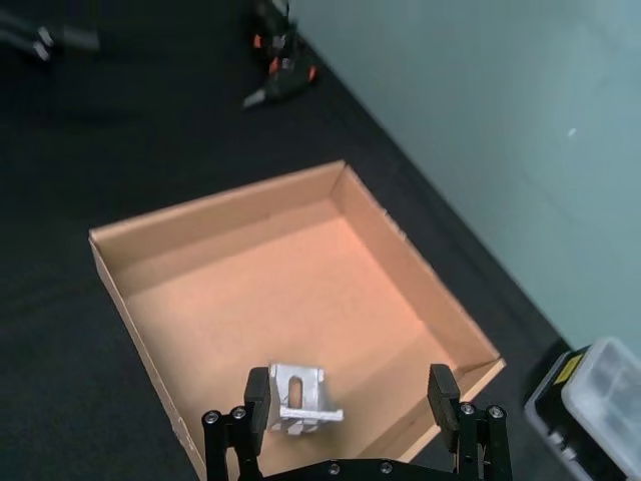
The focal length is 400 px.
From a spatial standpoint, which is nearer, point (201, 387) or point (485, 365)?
point (201, 387)

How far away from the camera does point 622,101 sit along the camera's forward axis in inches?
19.48

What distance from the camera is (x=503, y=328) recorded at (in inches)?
13.79

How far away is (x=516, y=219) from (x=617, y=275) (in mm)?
160

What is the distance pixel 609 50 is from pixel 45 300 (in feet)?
2.125

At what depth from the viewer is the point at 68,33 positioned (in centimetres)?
22.9

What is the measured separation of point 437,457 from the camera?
10.40 inches

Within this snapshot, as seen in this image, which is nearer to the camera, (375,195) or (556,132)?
(375,195)

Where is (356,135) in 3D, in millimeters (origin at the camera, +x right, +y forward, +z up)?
(40, 433, 116)

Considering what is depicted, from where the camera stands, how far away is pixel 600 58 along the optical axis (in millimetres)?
501

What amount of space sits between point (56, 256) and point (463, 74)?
0.638 meters

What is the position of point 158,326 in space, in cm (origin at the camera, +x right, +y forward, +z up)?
(-10.1, 24.7, -5.3)

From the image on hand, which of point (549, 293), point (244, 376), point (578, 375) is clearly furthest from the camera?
point (549, 293)

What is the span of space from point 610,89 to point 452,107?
23.4 centimetres

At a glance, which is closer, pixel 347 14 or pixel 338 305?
pixel 338 305

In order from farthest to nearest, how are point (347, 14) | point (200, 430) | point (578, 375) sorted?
point (347, 14) > point (578, 375) > point (200, 430)

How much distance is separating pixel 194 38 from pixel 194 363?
35.8cm

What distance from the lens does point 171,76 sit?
1.254 feet

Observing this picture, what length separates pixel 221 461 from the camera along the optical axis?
4.75 inches

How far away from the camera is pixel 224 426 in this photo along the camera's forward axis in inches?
5.16

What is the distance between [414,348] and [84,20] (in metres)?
0.432

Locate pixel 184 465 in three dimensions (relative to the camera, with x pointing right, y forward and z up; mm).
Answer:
(-72, 210, -120)

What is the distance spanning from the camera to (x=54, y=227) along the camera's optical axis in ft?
0.844
